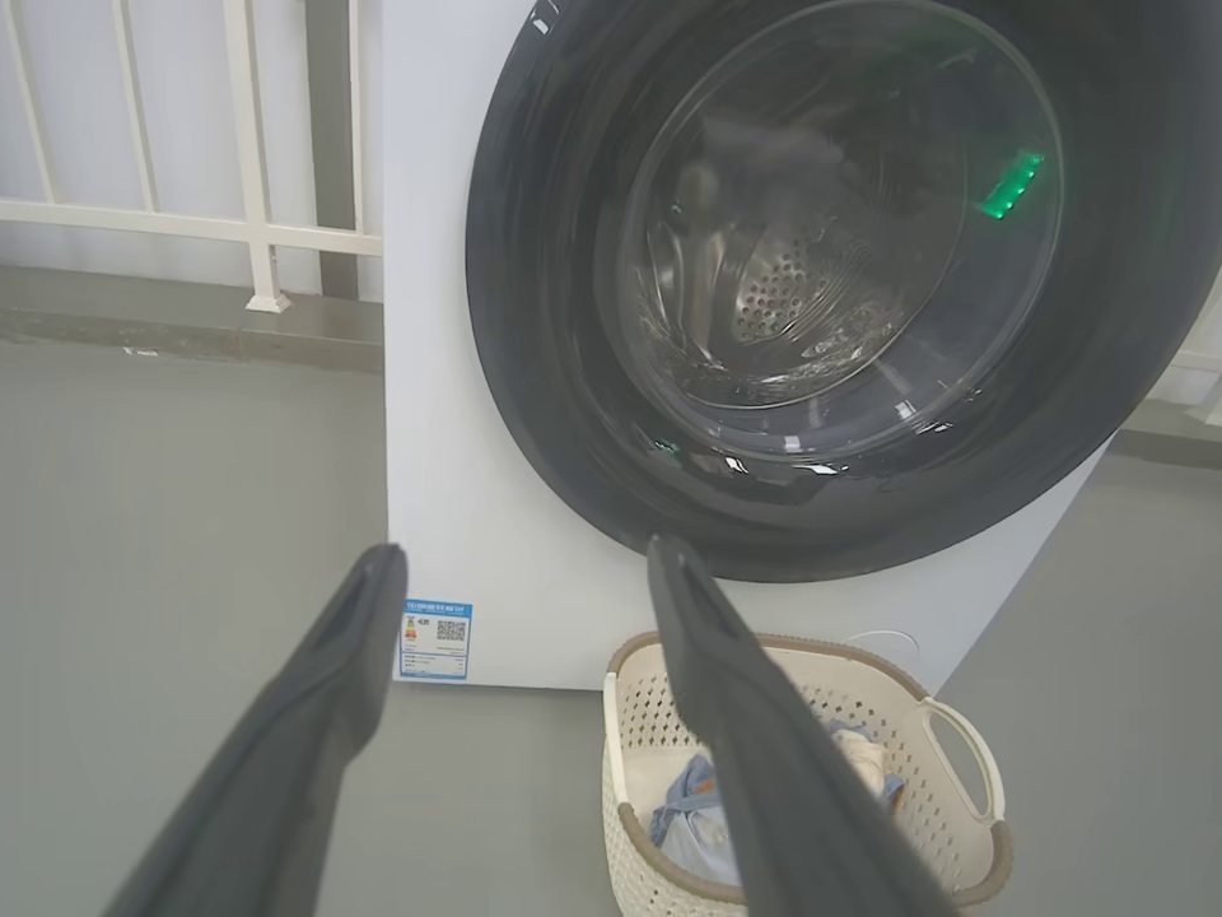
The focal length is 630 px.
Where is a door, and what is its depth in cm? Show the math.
Position in the image: (546, 292)
Edges: (466, 291), (1207, 291)
Apparent size = 1207 - 466 = 741 px
True size: about 47.2 cm
Distance = focal length * true size / apparent size = 630 * 47.2 / 741 = 40.1 cm
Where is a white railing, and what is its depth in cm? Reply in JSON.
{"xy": [47, 209], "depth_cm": 108.7}
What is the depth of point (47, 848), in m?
0.47
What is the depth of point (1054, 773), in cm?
63.0
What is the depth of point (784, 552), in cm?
48.9
